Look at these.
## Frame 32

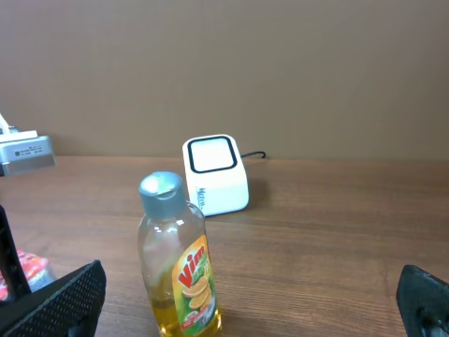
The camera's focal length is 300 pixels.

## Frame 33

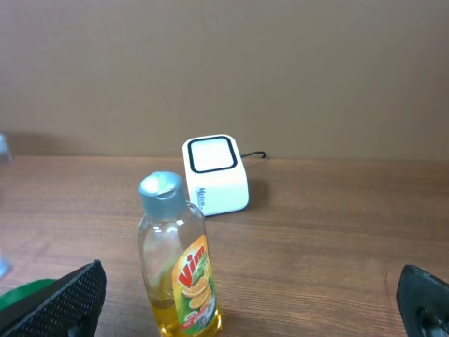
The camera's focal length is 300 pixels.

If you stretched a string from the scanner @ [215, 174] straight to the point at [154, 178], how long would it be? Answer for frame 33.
About 23.6 cm
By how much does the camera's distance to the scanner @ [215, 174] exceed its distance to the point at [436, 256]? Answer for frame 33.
About 12.6 cm
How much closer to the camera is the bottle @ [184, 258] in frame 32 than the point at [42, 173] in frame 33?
45.6 cm
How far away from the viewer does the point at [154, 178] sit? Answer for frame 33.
About 22.6 cm
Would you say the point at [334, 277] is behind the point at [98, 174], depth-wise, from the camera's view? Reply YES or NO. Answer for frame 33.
NO
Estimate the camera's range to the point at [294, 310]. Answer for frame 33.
About 29.8 cm
